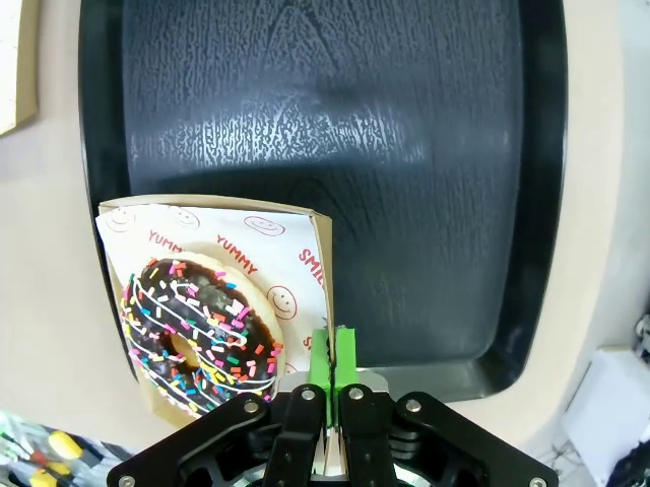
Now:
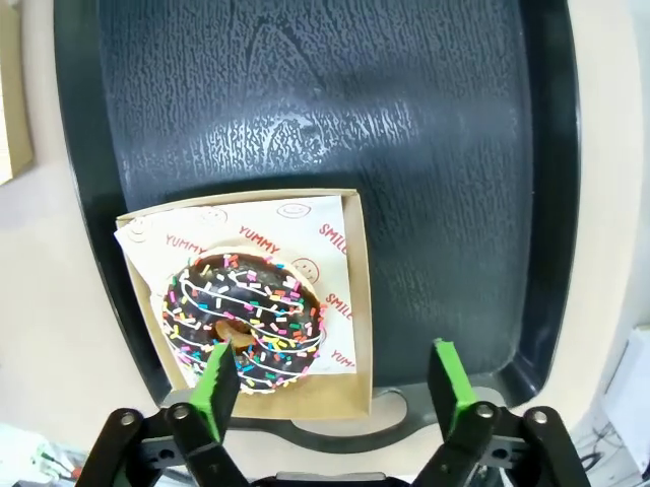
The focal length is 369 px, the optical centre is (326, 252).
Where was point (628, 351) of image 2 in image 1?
[590, 371]
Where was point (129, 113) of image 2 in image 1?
[145, 74]
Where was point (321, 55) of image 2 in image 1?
[338, 40]
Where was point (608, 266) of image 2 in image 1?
[584, 265]
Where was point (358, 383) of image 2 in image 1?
hidden
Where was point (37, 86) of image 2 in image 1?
[51, 41]
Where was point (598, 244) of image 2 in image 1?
[575, 243]
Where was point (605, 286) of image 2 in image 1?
[580, 284]
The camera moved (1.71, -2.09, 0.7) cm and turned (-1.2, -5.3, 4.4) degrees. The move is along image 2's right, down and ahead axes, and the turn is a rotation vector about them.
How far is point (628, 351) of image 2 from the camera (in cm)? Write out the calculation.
Same point in image 1: (590, 371)
Lens distortion: too large to triangulate
Estimated depth ~ 124.0 cm
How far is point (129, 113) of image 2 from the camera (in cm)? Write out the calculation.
Same point in image 1: (145, 74)
Lens distortion: too large to triangulate
Estimated depth ~ 18.8 cm
